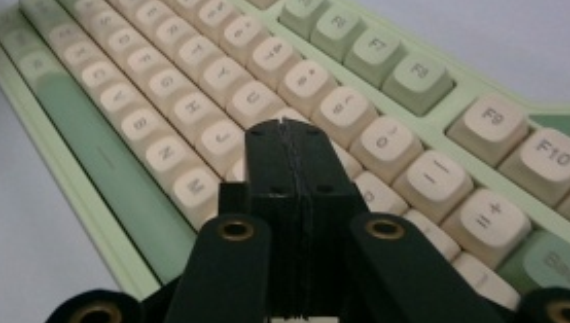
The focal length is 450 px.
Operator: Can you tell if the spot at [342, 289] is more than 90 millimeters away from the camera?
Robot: No.
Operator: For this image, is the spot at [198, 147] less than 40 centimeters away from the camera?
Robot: Yes.
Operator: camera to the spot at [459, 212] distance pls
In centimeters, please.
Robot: 13.6 centimeters.
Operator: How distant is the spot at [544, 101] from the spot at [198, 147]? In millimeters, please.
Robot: 142 millimeters.
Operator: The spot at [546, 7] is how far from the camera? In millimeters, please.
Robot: 219 millimeters.
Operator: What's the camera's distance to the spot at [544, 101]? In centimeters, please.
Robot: 19.1 centimeters.
